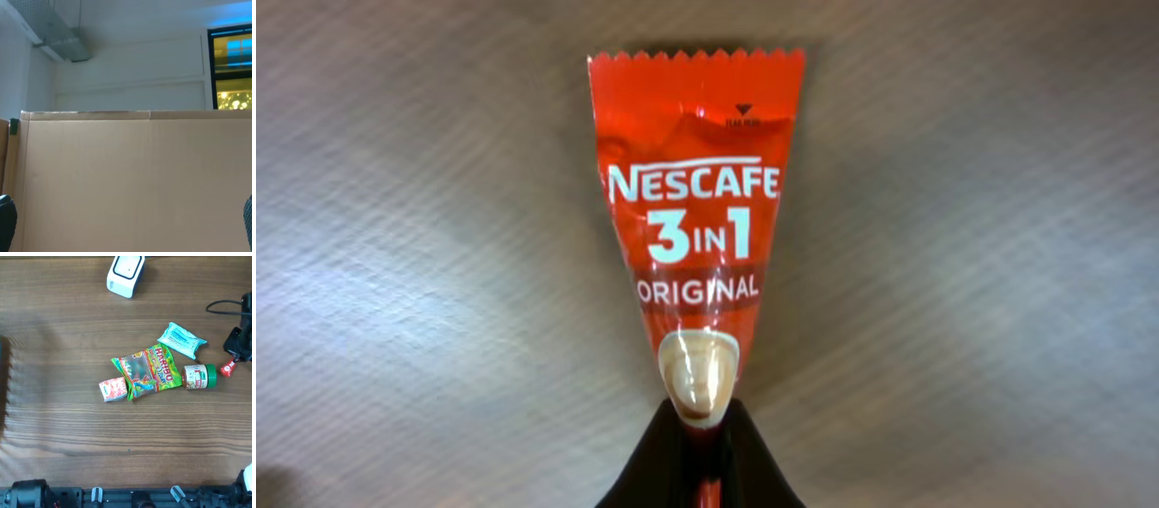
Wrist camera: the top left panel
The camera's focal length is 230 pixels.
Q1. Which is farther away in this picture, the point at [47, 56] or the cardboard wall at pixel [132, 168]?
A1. The point at [47, 56] sits farther back.

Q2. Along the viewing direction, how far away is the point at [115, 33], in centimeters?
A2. Roughly 295.5 cm.

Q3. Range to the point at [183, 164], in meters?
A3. Approximately 0.761 m.

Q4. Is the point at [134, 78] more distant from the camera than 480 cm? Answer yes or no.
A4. no

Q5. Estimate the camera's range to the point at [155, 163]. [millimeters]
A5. It's 783 mm away.

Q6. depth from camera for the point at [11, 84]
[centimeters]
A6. I'd say 272.1 cm.

